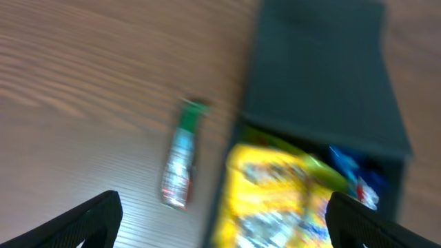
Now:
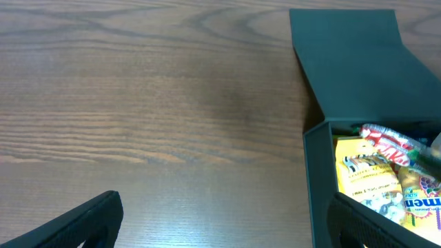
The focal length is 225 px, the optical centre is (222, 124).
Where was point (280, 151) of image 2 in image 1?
[199, 132]
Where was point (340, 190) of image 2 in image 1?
[232, 194]
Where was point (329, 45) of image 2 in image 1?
[297, 25]
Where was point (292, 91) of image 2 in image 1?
[235, 69]
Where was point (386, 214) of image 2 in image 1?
[275, 229]
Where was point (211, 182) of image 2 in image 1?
[111, 147]
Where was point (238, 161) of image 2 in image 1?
[148, 131]
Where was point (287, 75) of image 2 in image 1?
[236, 48]
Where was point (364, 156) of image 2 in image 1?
[274, 164]
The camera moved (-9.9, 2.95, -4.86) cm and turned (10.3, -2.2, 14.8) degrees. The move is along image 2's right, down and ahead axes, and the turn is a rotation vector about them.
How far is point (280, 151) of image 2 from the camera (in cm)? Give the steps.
In image 1: (199, 132)
Lens distortion: small
Corrected for the turn = (199, 132) rotated by (-10.3, 2.2, -14.8) degrees = (215, 177)
Disparity in x = 215 − 280 = -65 px
Pixels from centre = 215 − 222 = -7 px
Depth = (focal length × move right − pixels from centre × move ahead) ÷ disparity = (225 × (-9.9) − (-7) × (-4.86)) ÷ (-65) = (-2227.5 − 34.02) ÷ (-65) = -2261.52 ÷ (-65) = 34.8 cm
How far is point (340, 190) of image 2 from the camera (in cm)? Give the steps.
In image 1: (232, 194)
Lens distortion: small
Corrected for the turn = (232, 194) rotated by (-10.3, 2.2, -14.8) degrees = (266, 235)
Disparity in x = 266 − 340 = -74 px
Pixels from centre = 266 − 222 = 44 px
Depth = (focal length × move right − pixels from centre × move ahead) ÷ disparity = (225 × (-9.9) − 44 × (-4.86)) ÷ (-74) = (-2227.5 − (-213.84)) ÷ (-74) = -2013.66 ÷ (-74) = 27.2 cm
